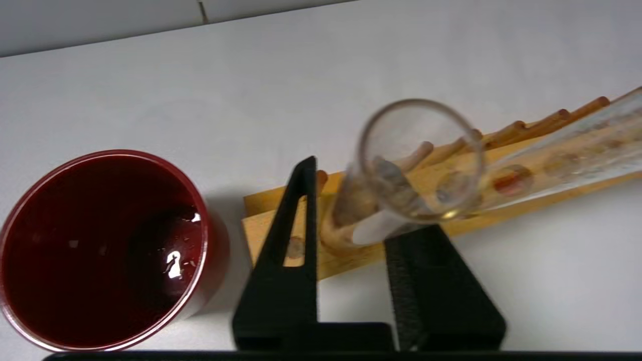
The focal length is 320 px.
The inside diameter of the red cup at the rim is 0.07 m.
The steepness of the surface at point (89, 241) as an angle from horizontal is 86°.
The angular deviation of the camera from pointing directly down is 17°.
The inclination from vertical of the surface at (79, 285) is 6°.
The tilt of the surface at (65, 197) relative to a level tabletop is 80°.
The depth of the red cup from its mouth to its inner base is 0.09 m.
